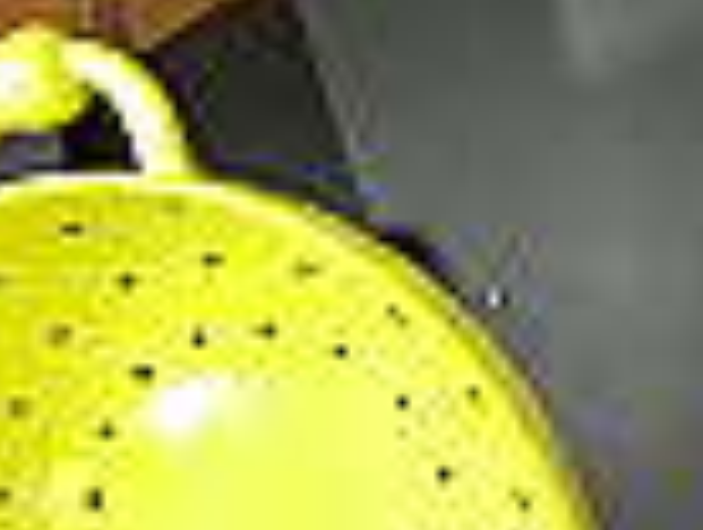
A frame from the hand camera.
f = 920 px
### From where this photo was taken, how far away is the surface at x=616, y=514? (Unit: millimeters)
About 413 mm

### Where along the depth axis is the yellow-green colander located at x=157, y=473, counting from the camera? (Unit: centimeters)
About 16.6 cm

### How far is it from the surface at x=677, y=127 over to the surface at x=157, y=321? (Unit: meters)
About 0.306 m

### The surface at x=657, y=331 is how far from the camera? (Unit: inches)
About 15.9 in

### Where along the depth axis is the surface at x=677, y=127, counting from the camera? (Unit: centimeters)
About 40.0 cm

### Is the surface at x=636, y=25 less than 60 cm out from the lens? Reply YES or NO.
YES

